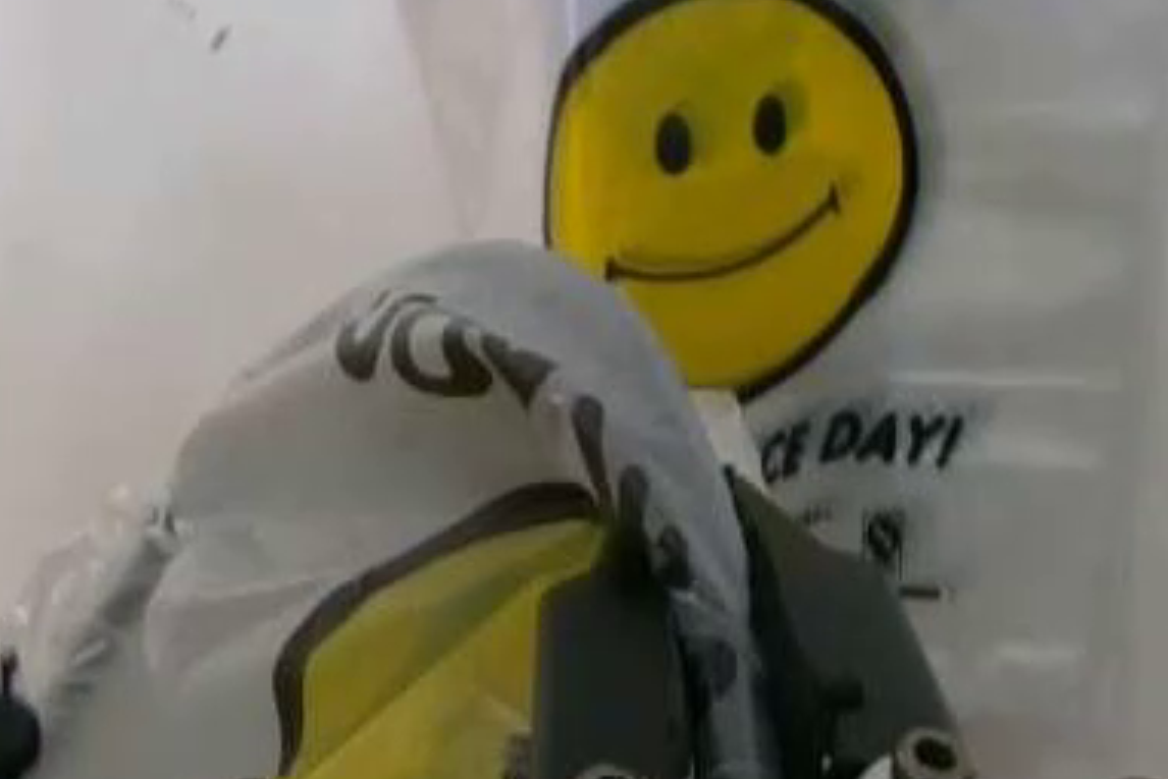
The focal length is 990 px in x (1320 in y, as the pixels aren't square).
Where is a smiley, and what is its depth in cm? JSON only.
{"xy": [729, 178], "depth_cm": 35.0}
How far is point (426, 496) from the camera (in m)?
0.15
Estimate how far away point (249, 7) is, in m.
0.43
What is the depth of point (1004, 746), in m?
0.44
